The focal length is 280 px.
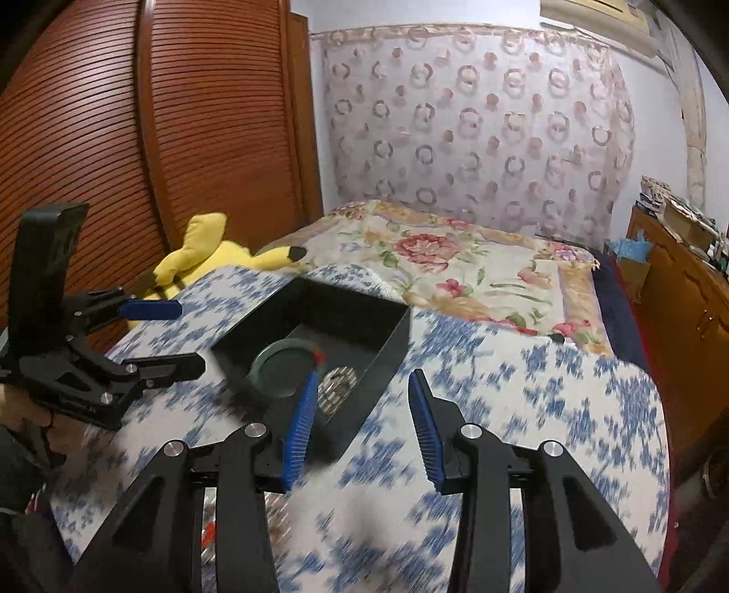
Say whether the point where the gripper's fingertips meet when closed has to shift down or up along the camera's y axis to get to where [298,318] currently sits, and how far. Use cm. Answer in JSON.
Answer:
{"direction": "up", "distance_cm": 2.5}

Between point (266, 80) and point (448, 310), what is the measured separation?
3.907 ft

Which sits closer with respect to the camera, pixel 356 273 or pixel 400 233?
pixel 356 273

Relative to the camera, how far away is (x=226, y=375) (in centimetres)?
21.2

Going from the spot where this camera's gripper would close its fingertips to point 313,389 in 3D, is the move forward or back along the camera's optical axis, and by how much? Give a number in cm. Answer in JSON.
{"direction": "back", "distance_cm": 2.1}

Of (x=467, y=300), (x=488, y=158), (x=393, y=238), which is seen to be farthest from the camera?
(x=488, y=158)

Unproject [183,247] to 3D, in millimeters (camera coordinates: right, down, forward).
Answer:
(-447, -150, 587)

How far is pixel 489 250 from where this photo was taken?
106.8 centimetres

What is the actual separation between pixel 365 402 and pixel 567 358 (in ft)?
0.707

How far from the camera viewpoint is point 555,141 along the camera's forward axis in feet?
4.186

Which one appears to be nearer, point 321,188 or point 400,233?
point 400,233

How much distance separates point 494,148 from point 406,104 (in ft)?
2.262

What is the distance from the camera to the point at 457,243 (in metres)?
1.119

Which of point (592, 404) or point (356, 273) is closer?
point (592, 404)

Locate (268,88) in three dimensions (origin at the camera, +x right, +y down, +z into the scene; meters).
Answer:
(-0.412, -0.954, 0.897)

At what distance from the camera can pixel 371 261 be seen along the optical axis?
1.005m

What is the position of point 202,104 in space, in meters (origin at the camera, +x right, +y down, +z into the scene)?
(-0.566, -0.714, 0.669)

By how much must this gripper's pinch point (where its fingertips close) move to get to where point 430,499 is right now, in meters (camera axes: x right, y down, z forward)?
(0.045, 0.094, 0.027)

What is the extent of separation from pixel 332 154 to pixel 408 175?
675 millimetres

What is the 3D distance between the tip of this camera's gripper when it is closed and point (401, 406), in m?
0.108

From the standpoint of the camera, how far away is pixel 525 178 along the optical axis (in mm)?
1539

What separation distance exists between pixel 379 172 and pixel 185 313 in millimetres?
2004

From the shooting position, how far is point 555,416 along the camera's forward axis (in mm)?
189

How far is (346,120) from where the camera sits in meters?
1.850

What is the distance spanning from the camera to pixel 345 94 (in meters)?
1.715

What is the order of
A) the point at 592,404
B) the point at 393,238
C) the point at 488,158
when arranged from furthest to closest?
the point at 488,158 > the point at 393,238 > the point at 592,404

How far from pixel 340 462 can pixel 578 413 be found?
0.699 ft
